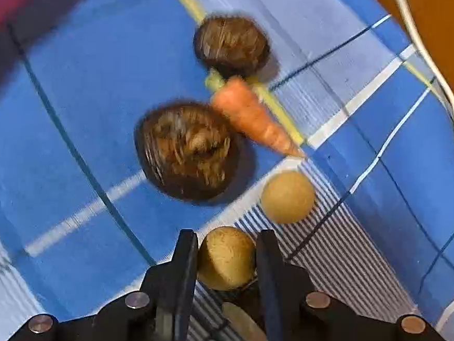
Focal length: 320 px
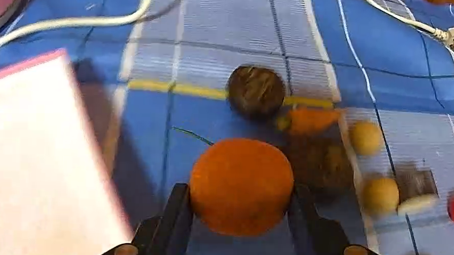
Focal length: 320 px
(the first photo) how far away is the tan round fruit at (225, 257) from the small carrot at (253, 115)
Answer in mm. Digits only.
74
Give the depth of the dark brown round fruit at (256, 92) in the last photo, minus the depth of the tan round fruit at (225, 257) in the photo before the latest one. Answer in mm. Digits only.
101
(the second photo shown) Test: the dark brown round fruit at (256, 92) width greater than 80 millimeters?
No
